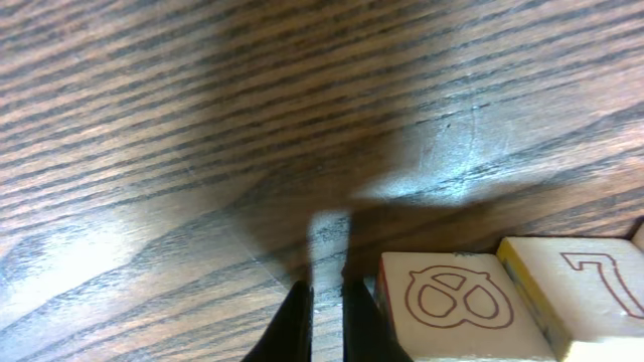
(1) which way must the pretzel-marked block at pixel (450, 303) travel sideways to end up centred in the photo?
Solution: left
(2) How do I get the pretzel-marked block at pixel (450, 303) to the location of the red-line drawing at pixel (455, 281)? Answer in camera directions: left/right, up/down, forward/back.
Solution: 0.3 cm right, 0.3 cm up and 0.5 cm forward
